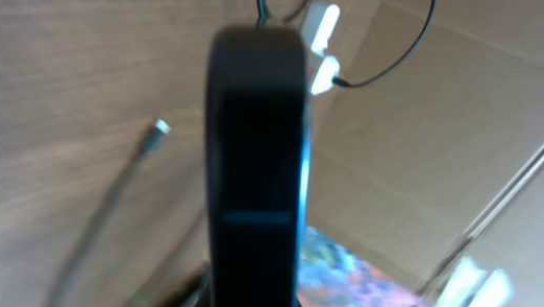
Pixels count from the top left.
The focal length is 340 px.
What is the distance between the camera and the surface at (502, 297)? 81.7 centimetres.
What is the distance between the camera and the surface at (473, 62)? 72.0 centimetres.
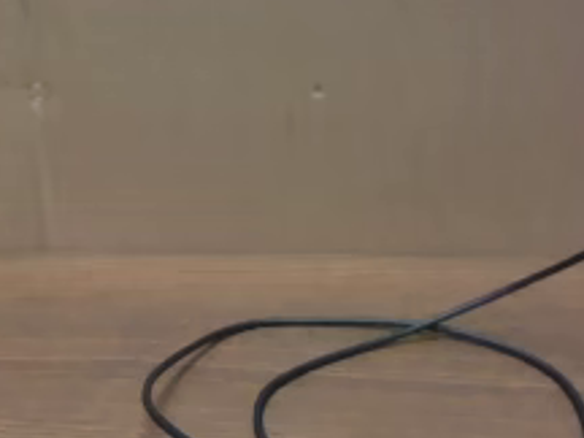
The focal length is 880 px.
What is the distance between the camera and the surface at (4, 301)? 56.3 centimetres.
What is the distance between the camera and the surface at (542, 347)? 52.9 centimetres.
